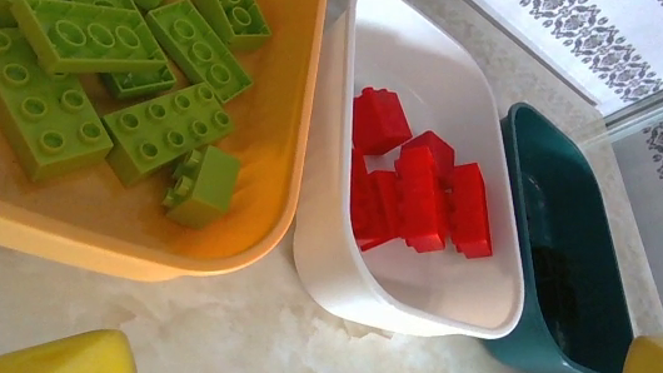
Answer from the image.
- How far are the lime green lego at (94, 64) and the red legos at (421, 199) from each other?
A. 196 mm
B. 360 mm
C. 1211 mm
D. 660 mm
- A.
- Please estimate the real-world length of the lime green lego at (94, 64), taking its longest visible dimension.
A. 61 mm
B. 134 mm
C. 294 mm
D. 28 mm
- A.
